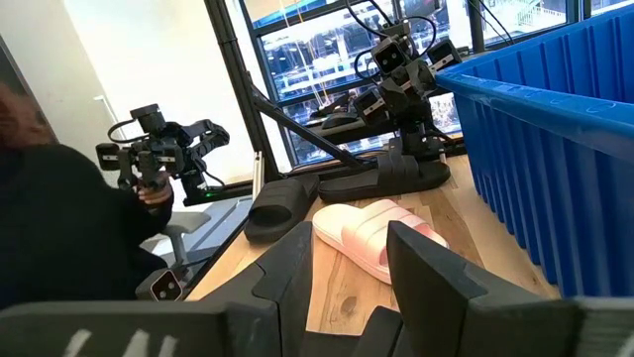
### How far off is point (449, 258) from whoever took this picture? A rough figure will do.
Around 77 mm.

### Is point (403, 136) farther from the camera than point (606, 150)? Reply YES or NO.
YES.

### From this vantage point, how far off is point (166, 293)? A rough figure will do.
Around 443 mm.

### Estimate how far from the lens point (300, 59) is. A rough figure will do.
Around 3377 mm.

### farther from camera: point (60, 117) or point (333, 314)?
Point (60, 117).

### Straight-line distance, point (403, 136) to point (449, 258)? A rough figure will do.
Around 679 mm.

